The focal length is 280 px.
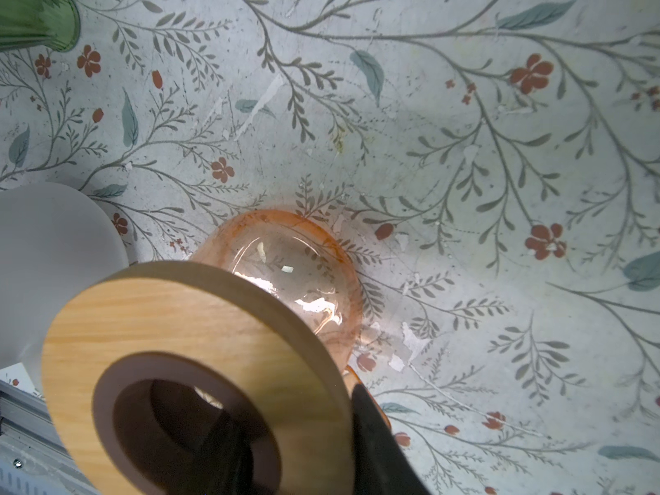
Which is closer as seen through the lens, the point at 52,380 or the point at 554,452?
the point at 52,380

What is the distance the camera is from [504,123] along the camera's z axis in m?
0.14

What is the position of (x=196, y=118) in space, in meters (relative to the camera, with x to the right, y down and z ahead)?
(-0.081, -0.072, 0.157)

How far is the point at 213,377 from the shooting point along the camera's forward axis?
0.07 metres

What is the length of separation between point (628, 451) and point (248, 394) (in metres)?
0.23

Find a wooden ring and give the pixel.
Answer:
[185,308]

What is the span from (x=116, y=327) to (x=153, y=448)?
1.85 inches

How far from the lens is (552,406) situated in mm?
175

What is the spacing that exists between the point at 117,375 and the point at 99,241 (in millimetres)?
122

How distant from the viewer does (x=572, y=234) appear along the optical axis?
0.15 metres

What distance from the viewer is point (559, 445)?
0.591ft

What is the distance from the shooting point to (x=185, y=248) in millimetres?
177

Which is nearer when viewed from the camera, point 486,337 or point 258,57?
point 258,57

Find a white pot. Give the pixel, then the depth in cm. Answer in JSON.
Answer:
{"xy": [27, 257], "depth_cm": 12.0}

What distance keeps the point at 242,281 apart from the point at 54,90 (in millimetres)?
209

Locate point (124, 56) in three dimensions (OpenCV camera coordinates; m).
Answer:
(-0.124, -0.108, 0.152)

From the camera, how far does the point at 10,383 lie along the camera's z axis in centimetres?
22.8

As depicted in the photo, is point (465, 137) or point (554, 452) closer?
point (465, 137)

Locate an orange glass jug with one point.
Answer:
(296,265)

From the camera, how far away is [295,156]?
0.16 meters
